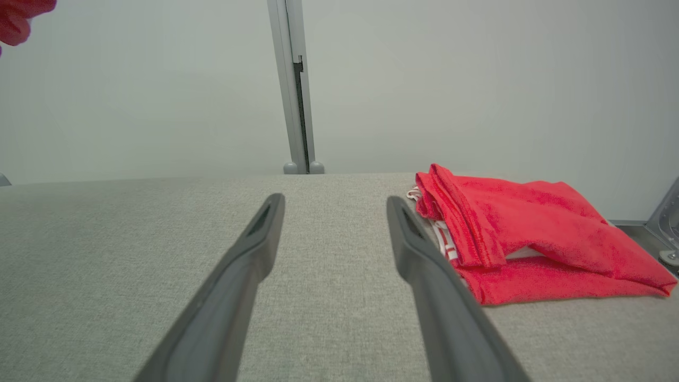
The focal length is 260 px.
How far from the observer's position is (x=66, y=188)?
41.9 centimetres

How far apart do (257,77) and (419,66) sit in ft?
1.198

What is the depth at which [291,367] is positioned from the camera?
0.552 feet

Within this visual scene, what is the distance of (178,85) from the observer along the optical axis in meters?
0.604

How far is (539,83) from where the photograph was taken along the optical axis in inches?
21.93

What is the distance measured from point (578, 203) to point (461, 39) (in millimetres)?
408

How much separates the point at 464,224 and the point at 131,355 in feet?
0.934

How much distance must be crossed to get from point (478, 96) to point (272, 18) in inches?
18.97

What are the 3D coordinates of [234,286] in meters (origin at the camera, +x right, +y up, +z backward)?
(-0.027, -0.026, -0.067)

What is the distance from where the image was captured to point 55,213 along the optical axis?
1.108ft

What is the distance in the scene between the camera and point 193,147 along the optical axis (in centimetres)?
68.7

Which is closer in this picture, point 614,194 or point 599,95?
point 599,95

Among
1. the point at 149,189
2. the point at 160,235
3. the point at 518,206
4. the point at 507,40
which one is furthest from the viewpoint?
the point at 507,40

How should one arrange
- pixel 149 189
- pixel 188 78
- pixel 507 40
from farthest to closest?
pixel 188 78, pixel 507 40, pixel 149 189

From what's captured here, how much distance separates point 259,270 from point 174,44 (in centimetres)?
67.8

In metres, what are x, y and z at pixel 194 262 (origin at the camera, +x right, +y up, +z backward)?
(-0.140, -0.072, -0.247)

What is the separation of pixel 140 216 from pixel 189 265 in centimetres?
13.4

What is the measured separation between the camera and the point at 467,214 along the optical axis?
24.3 centimetres

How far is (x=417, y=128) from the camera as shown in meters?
0.631

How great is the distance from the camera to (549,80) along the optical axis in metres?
0.553

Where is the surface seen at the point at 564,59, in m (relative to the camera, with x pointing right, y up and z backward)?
(0.481, 0.274, -0.528)
